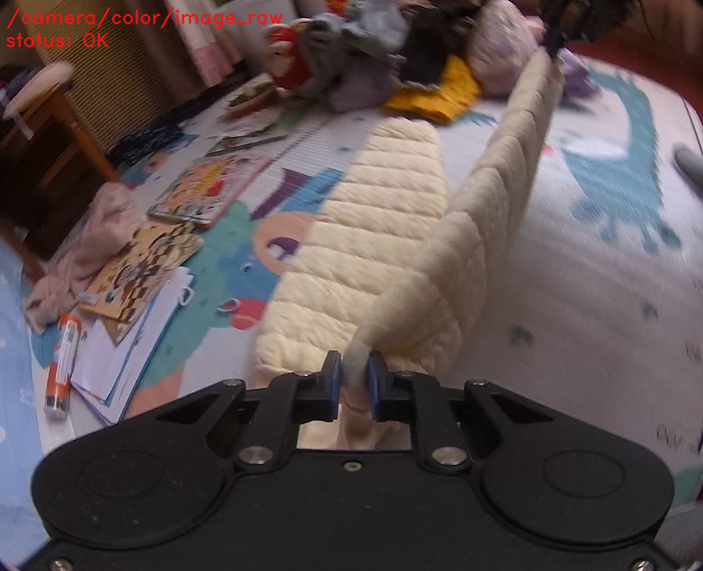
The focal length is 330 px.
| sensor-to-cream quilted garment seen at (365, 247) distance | 14.6 inches |
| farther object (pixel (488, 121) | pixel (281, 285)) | pixel (488, 121) |
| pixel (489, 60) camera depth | 20.1 inches |
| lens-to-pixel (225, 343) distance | 14.2 inches |
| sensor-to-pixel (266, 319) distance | 13.1 inches |
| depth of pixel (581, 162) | 15.1 inches |
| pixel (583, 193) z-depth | 13.7 inches |
